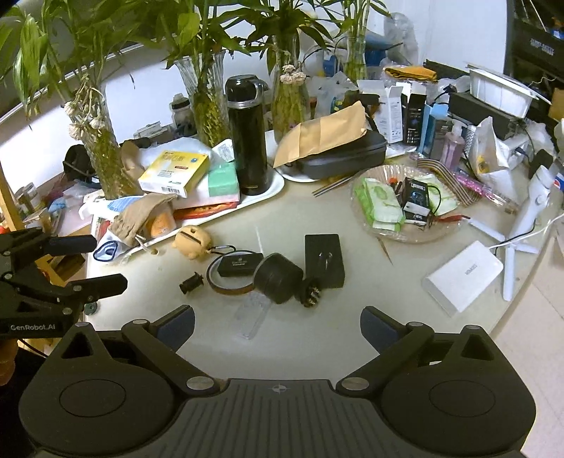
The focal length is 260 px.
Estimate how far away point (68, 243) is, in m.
0.197
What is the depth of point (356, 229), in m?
0.454
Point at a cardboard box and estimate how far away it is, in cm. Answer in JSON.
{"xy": [175, 172], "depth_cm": 45.0}
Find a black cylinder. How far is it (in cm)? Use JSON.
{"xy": [243, 90], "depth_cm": 38.5}
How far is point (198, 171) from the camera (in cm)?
46.3
